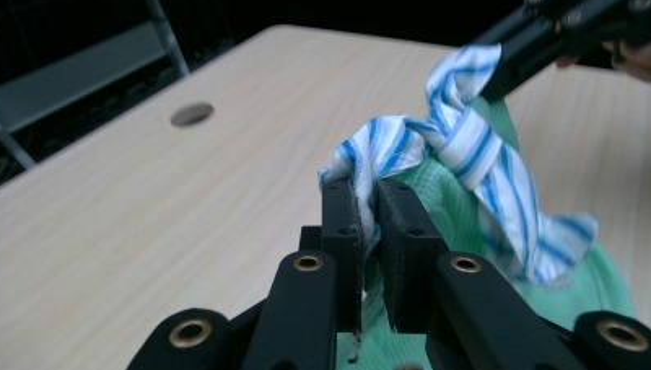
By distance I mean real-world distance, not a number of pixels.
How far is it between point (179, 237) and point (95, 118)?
6.397ft

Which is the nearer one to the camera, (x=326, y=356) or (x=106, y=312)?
(x=326, y=356)

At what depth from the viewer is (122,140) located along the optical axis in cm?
38.6

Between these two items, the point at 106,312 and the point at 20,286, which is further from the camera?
the point at 20,286

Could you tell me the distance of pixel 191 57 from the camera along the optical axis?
2.224 meters

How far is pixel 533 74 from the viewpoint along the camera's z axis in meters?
0.162

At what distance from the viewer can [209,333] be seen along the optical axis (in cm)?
5.6

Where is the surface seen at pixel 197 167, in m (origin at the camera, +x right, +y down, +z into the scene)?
(-0.120, -0.017, 0.334)

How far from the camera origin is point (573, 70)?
1.215 ft

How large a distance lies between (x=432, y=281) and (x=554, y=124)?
0.314 meters

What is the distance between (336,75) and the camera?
0.426 m

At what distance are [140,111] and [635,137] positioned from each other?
1.660 ft

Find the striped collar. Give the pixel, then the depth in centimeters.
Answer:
(467,154), 10.7 centimeters

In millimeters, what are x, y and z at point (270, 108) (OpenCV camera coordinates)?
(-60, -84, 391)

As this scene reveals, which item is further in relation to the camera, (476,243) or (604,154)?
(604,154)

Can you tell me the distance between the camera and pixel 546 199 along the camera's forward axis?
25.4 centimetres

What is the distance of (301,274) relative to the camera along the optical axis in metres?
0.068

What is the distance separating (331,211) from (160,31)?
72.84 inches
